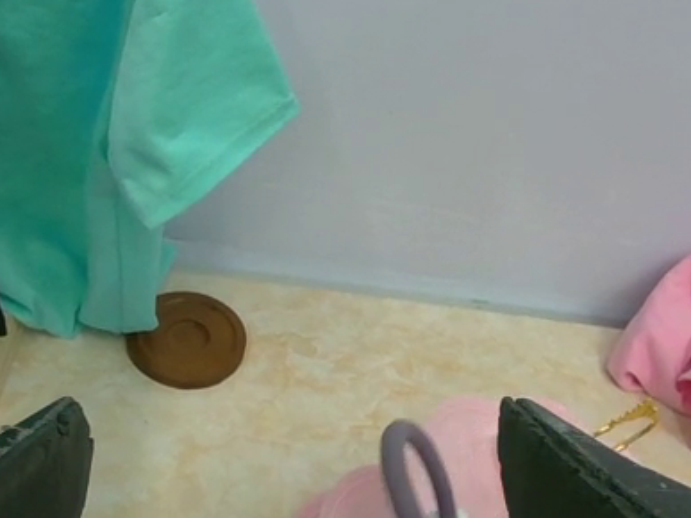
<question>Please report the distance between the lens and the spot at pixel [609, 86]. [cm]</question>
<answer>Estimated at 71.2 cm.</answer>
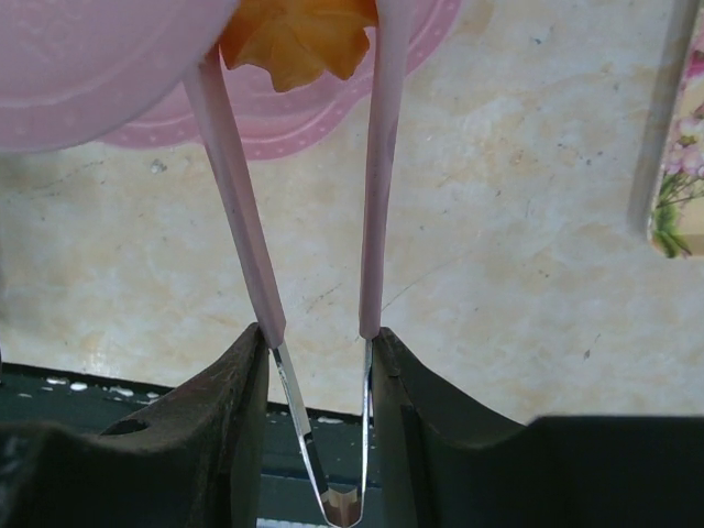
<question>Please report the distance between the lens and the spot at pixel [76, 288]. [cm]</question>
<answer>Estimated at 31.0 cm.</answer>
